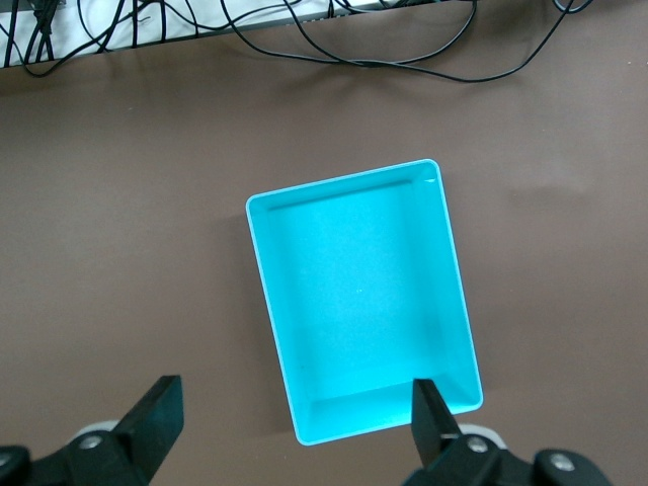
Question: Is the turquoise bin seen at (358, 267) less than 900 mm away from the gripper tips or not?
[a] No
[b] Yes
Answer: b

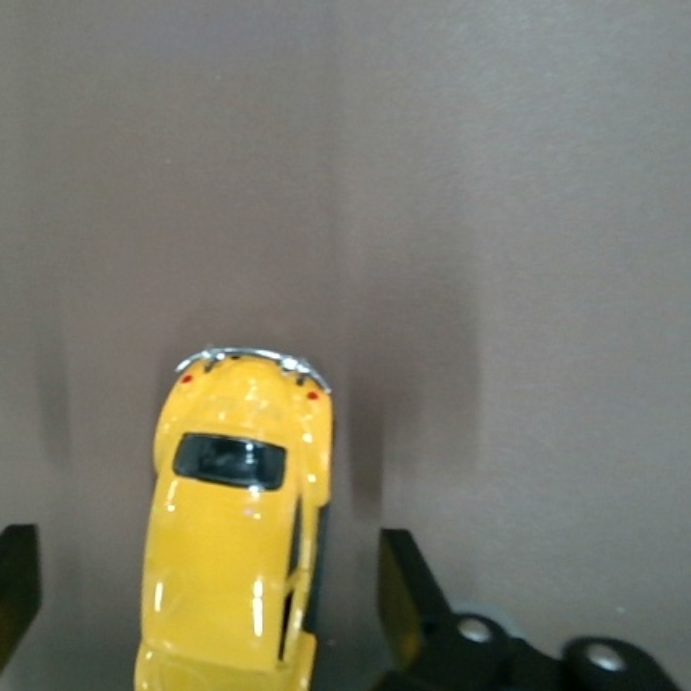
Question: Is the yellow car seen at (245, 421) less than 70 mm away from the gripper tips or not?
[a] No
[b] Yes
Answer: b

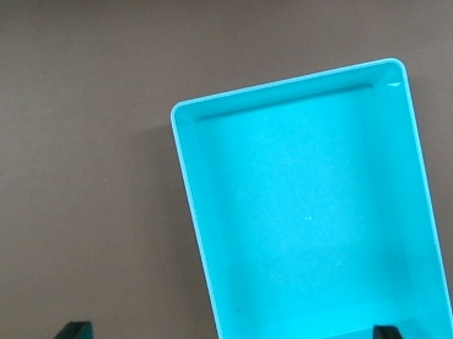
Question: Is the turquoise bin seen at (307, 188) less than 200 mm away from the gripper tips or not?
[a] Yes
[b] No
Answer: b

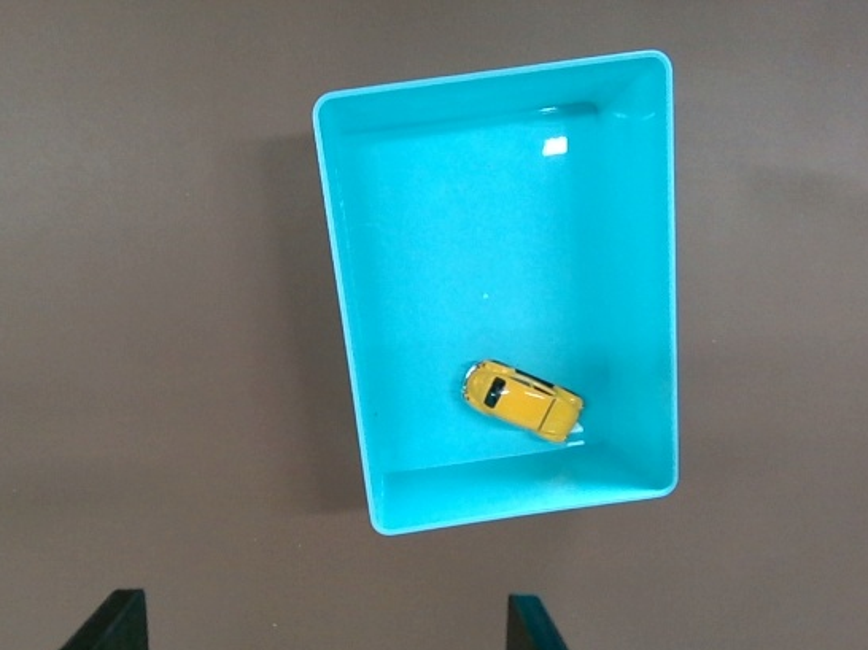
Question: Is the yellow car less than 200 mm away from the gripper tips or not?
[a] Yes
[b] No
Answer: b

